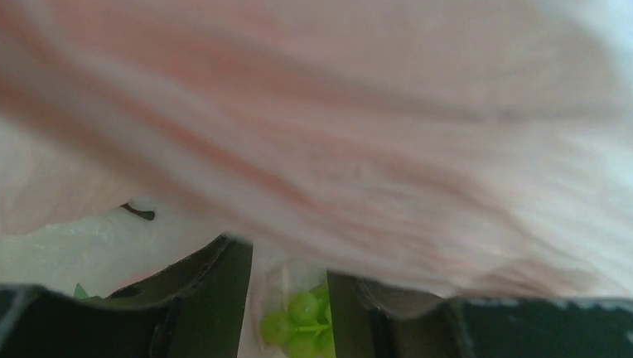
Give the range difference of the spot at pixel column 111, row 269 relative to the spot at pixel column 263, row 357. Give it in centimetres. -3.8
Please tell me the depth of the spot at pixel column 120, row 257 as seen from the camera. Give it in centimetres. 16.7
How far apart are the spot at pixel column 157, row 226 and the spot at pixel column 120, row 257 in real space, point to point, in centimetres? 2.2
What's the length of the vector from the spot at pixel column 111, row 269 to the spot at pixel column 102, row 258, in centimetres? 0.7
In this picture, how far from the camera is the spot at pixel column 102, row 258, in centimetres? 16.2
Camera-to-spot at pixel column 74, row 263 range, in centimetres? 15.5
